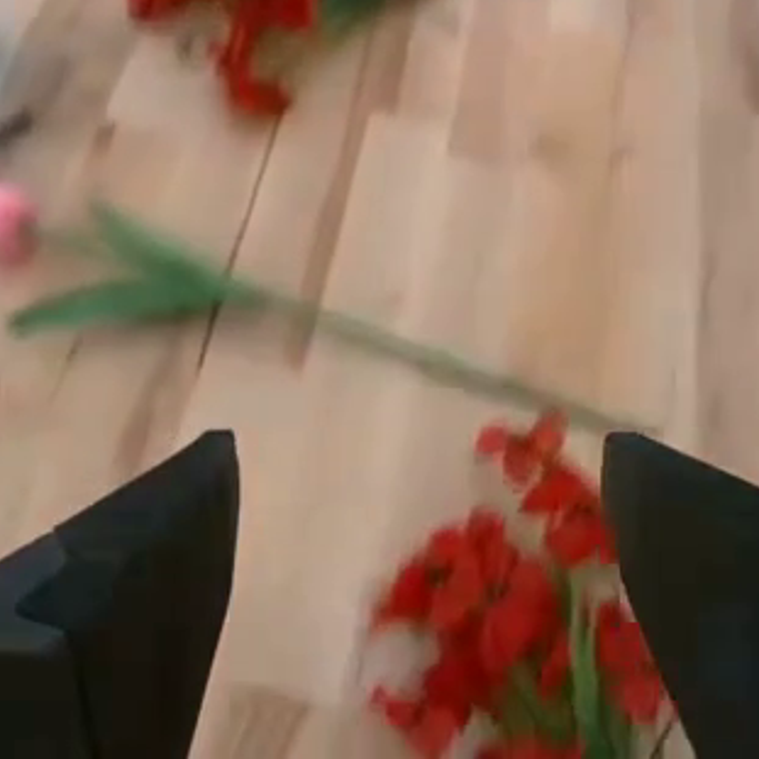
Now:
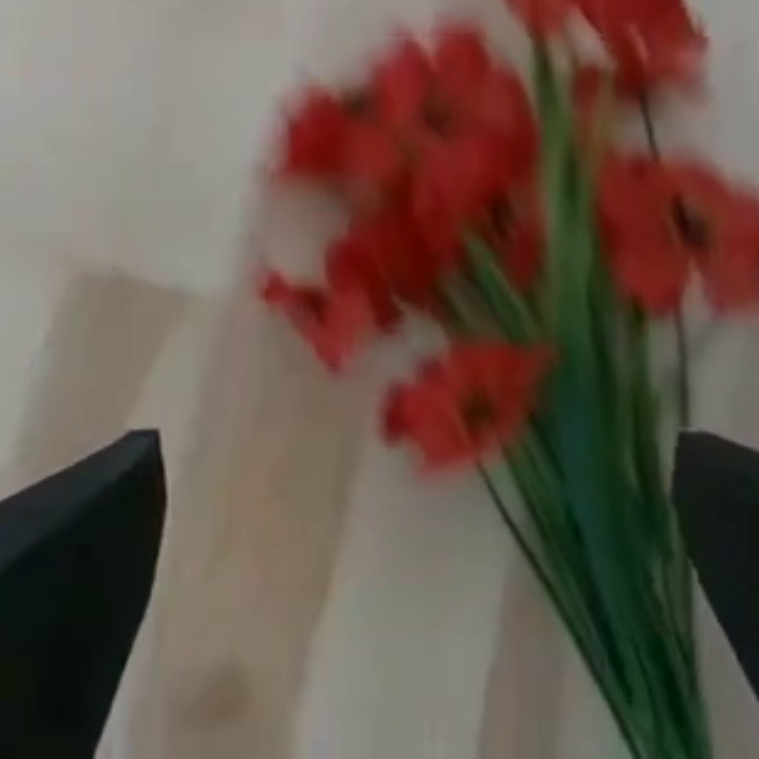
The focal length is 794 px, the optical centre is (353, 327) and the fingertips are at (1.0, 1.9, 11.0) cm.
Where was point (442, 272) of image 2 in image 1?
[494, 689]
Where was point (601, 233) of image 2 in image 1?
[601, 669]
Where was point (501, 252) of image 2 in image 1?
[538, 679]
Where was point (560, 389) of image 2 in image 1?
out of view
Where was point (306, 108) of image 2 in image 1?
[400, 576]
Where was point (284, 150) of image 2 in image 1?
[384, 603]
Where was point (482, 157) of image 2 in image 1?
[522, 618]
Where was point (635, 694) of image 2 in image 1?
out of view
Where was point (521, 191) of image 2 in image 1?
[546, 638]
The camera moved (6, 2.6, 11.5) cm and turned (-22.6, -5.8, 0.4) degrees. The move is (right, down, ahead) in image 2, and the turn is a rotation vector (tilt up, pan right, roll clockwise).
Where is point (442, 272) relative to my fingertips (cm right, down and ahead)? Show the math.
In image 1: (494, 689)
Lens distortion: small
Without the rotation = (494, 689) rotated by (22.6, 5.8, -0.4) degrees = (564, 356)
Shift in x = 564 - 442 = 122 px
Pixels from centre = 564 - 353 = 211 px
Depth = (focal length * move right - pixels from centre * move ahead) / shift = (794 * 6 - 211 * 11.5) / 122 = (4764 - 2426.5) / 122 = 2337.5 / 122 = 19.2 cm
Right of the camera = (x - centre x) * depth / focal length = (442 - 353) * 19.2 / 794 = 2.2 cm
Down from the camera = (y - centre y) * depth / focal length = (272 - 327) * 19.2 / 794 = -1.3 cm
Offset = (right, down, depth) - fingertips = (2.2, -1.3, 19.2) - (1.0, 1.9, 11.0) = (1.2, -3.2, 8.2) cm
Between the fingers? no
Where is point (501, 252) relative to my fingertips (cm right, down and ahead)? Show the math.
In image 1: (538, 679)
Lens distortion: small
Without the rotation = (538, 679) rotated by (22.6, 5.8, -0.4) degrees = (607, 348)
Shift in x = 607 - 501 = 106 px
Pixels from centre = 607 - 353 = 254 px
Depth = (focal length * move right - pixels from centre * move ahead) / shift = (794 * 6 - 254 * 11.5) / 106 = (4764 - 2921) / 106 = 1843 / 106 = 17.4 cm
Right of the camera = (x - centre x) * depth / focal length = (501 - 353) * 17.4 / 794 = 3.2 cm
Down from the camera = (y - centre y) * depth / focal length = (252 - 327) * 17.4 / 794 = -1.6 cm
Offset = (right, down, depth) - fingertips = (3.2, -1.6, 17.4) - (1.0, 1.9, 11.0) = (2.2, -3.5, 6.4) cm
Between the fingers? no
